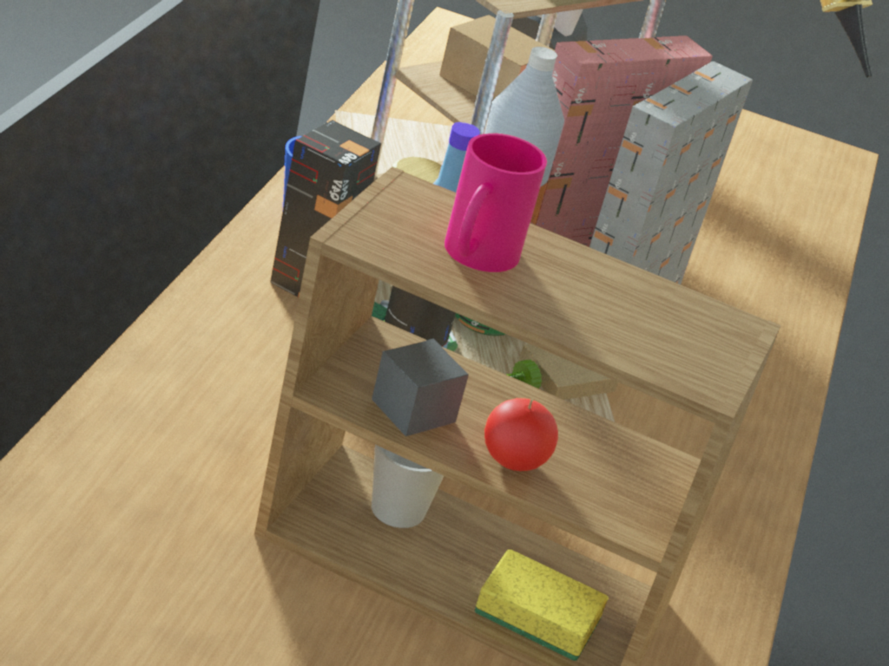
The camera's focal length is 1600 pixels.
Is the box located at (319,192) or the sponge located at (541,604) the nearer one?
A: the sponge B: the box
A: the sponge
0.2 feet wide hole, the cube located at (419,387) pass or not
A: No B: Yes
A: No
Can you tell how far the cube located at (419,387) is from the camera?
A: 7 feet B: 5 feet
B: 5 feet
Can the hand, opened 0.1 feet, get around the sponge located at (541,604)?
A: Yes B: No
B: No
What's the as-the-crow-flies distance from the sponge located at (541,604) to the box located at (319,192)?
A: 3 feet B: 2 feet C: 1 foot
B: 2 feet
